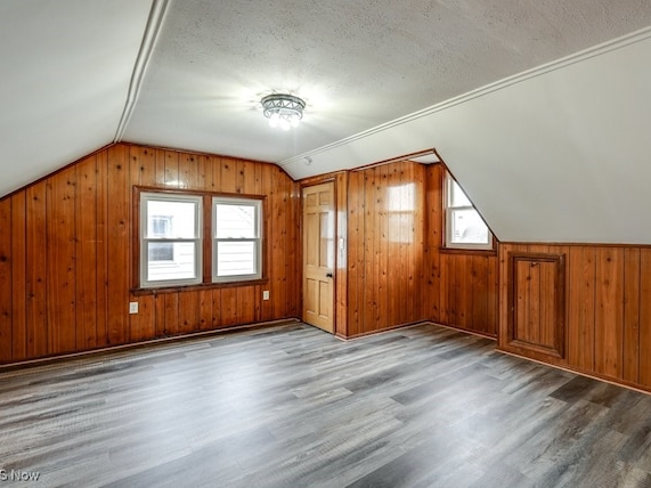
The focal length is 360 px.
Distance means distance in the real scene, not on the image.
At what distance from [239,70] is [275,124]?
746mm

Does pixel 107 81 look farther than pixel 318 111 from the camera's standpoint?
No

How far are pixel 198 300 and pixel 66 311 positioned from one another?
134cm

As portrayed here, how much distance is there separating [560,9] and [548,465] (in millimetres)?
2365

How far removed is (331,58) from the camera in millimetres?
2153

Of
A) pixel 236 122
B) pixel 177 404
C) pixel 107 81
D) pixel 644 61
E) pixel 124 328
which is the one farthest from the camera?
pixel 124 328

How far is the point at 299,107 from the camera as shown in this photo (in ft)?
9.39

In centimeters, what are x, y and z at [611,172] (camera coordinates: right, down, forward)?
(205, -51, 250)

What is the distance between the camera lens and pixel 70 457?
2.18 m

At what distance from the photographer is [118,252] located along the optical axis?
13.8 feet

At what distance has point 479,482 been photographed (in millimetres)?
1873

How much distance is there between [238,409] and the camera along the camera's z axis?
2716 millimetres

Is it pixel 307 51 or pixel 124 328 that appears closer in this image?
pixel 307 51

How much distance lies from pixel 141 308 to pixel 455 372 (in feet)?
11.6

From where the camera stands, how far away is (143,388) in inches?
123

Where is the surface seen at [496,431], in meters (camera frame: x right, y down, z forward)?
(1.13, 1.24, 2.35)

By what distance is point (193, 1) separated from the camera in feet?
5.41

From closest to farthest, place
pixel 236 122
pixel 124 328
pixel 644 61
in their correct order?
pixel 644 61 < pixel 236 122 < pixel 124 328

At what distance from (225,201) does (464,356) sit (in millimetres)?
3501

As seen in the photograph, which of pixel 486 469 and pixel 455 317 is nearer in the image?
pixel 486 469

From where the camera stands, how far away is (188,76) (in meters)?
2.44

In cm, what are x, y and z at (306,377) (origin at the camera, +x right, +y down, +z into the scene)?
(-17, 121, 328)

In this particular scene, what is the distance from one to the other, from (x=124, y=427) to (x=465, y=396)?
8.23 feet
